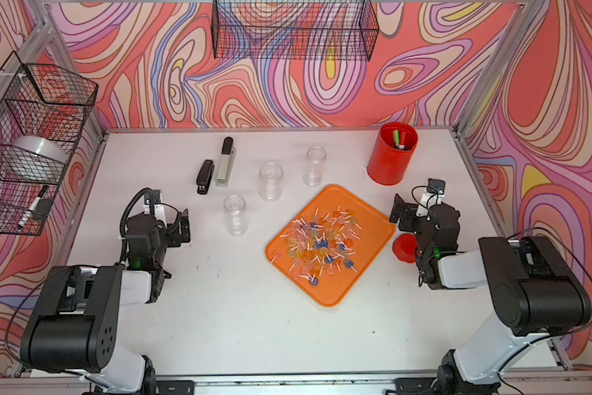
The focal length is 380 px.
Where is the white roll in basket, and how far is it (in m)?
(27, 157), 0.711 m
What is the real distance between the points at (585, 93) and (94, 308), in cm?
98.4
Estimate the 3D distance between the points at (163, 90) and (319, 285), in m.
0.719
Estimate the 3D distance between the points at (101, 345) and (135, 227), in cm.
29.6
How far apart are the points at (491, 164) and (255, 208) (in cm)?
70.6
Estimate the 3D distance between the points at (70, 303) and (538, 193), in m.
1.038
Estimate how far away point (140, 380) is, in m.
0.642
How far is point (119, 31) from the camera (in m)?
1.007
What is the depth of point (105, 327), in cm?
46.9
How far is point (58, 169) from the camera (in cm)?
73.8
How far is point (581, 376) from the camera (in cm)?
79.0
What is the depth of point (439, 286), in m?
0.715
